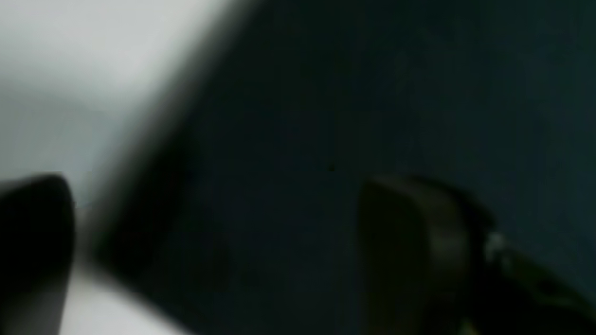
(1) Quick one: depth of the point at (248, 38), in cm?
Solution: roughly 14.3 centimetres
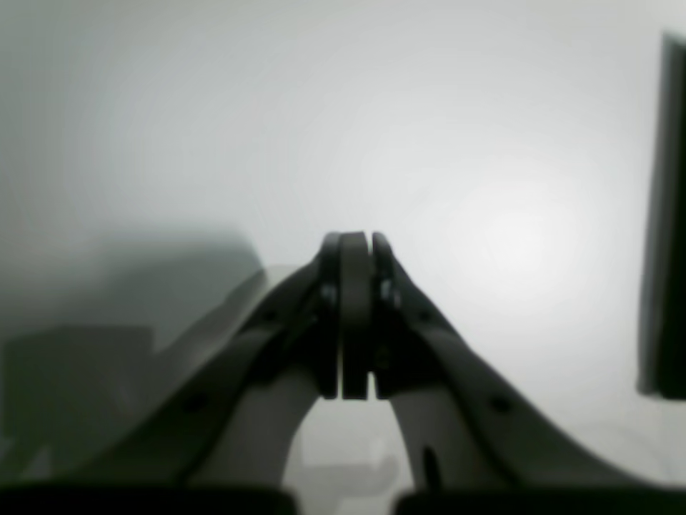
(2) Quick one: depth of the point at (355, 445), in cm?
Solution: roughly 15.7 centimetres
